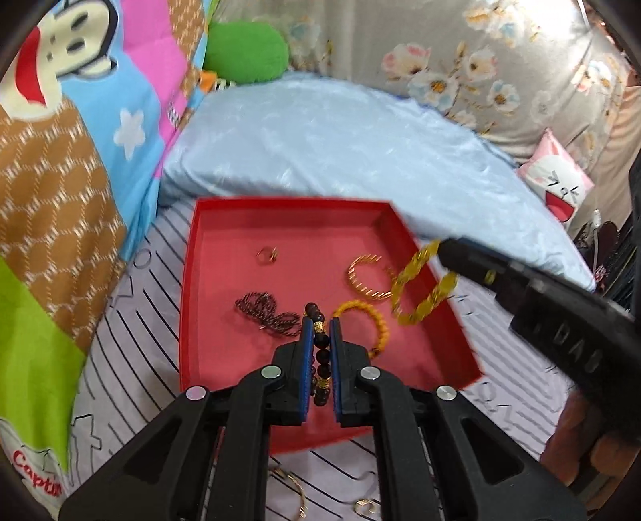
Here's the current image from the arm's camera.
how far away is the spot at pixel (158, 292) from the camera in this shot 21.0 centimetres
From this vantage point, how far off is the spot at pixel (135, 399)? 14.0 centimetres
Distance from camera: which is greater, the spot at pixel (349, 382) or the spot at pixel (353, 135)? the spot at pixel (353, 135)
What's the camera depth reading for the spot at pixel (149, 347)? 17.3 centimetres
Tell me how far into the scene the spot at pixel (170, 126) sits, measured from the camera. 29.2 centimetres
